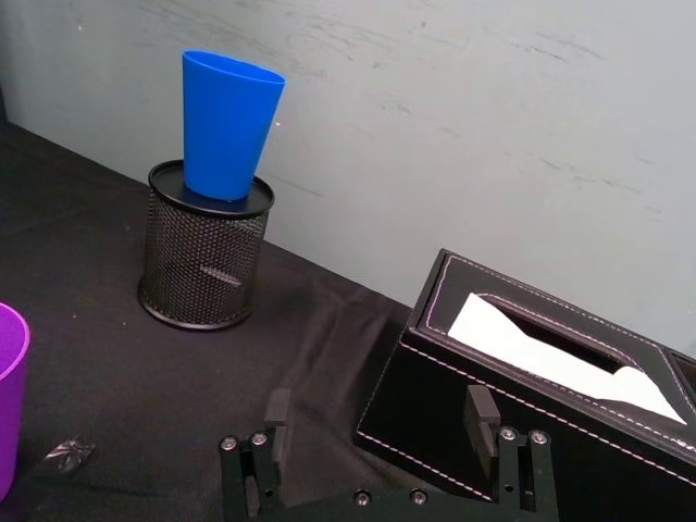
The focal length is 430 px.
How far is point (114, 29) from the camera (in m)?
0.739
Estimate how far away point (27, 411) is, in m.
0.221
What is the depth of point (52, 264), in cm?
32.1
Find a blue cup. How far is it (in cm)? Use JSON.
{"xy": [231, 95], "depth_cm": 24.4}
